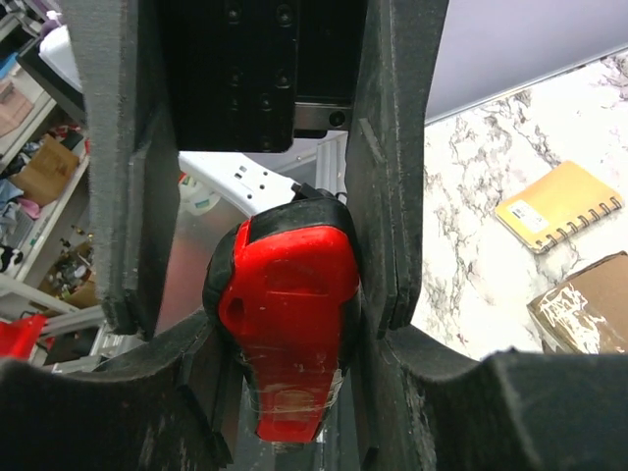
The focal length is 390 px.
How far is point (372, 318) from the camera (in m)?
0.082
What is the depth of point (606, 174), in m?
0.441
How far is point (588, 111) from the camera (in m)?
0.499
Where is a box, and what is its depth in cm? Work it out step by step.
Pixel: (42, 181)
Edge pixels: (26, 197), (66, 149)
Apparent size = sqrt((66 - 26)^2 + (197 - 149)^2) = 62 px
Actual size: about 38.7 cm
Distance from the camera = focal length * actual size / apparent size = 390 * 38.7 / 62 = 243.4 cm
